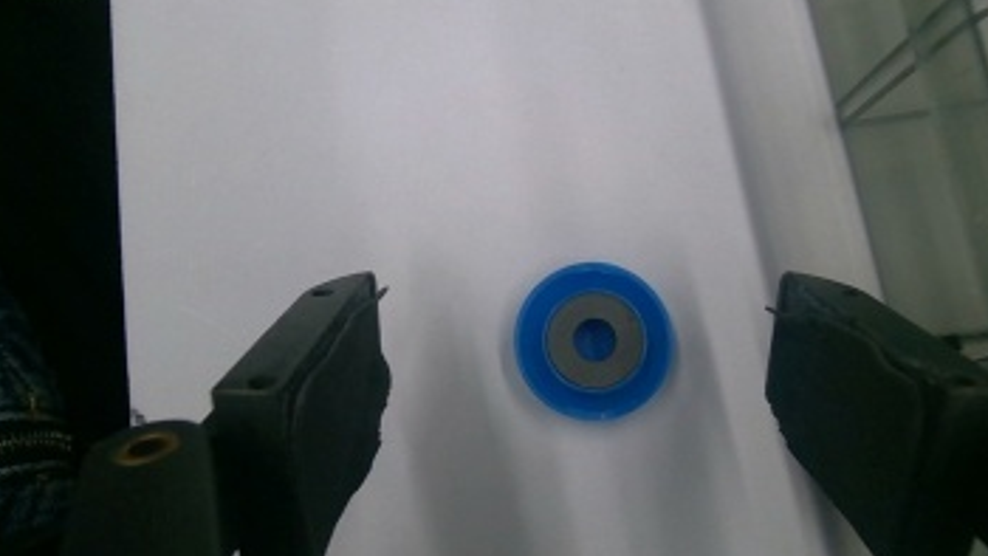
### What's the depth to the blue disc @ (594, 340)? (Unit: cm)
I'd estimate 11.4 cm.

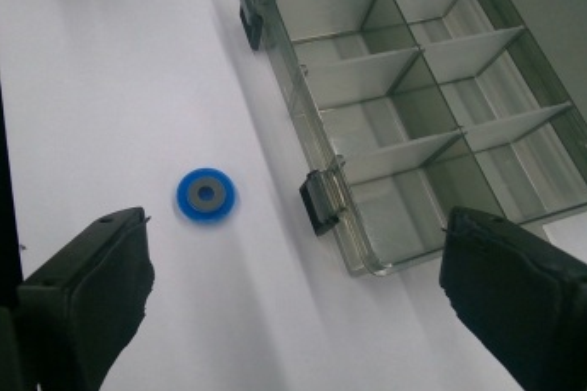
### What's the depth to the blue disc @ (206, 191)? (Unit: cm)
I'd estimate 18.6 cm.

